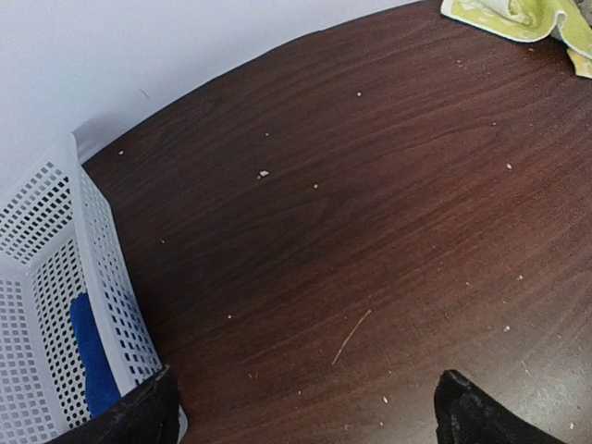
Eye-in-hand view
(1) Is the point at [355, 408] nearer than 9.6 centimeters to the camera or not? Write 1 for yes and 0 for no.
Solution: 0
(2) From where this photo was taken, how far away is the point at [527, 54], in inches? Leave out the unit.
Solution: 12.0
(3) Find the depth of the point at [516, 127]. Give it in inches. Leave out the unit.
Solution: 10.9
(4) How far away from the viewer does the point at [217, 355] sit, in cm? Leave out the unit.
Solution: 25.7
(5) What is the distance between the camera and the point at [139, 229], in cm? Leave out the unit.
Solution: 31.2
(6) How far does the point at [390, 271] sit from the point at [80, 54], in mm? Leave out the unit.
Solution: 399
